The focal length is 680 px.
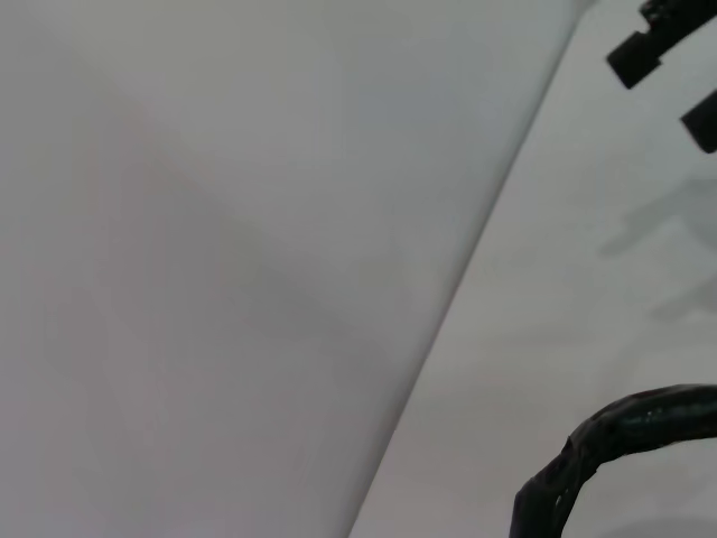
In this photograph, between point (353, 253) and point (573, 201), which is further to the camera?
point (573, 201)

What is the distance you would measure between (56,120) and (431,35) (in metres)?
0.285

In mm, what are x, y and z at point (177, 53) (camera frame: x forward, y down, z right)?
(332, -106, -84)

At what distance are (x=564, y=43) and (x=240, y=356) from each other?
1.542 feet

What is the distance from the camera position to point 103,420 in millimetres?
313

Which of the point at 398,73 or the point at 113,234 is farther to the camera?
the point at 398,73

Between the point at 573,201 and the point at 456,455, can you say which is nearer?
the point at 456,455

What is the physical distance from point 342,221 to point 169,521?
19.6 cm

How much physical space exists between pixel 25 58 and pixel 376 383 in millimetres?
283

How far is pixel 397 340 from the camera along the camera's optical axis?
1.548 feet

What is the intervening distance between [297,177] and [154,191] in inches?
3.69

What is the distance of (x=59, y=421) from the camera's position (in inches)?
11.72

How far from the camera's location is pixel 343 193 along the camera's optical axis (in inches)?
16.70

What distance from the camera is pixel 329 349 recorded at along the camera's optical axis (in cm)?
42.1

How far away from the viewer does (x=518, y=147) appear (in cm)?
59.5

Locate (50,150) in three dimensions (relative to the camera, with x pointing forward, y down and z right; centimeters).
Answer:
(29.0, -5.1, -12.6)

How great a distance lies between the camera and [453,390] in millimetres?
466

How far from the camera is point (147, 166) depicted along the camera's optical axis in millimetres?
324

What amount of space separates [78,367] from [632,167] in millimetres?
403

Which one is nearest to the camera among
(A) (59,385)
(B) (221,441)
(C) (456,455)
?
(A) (59,385)

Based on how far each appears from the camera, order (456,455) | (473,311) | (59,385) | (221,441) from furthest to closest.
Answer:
(473,311) > (456,455) > (221,441) > (59,385)

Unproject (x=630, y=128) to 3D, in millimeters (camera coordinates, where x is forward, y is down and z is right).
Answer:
(535, -112, 217)

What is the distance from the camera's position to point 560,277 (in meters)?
0.477
